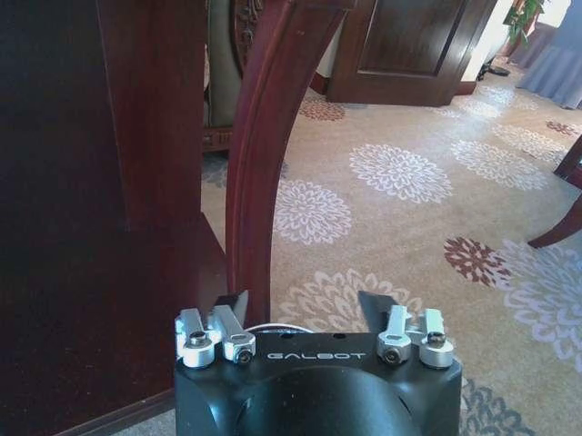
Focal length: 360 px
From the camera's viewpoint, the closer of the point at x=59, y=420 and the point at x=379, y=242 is the point at x=59, y=420.
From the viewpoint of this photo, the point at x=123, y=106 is 67.8 centimetres away.
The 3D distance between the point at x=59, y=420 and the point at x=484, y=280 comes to 107.7 centimetres.
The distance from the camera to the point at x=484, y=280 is 105.5 centimetres.
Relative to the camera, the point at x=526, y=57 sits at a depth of 345.8 centimetres.
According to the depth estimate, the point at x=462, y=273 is 105.9 centimetres from the camera.
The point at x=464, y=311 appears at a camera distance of 94.9 centimetres.
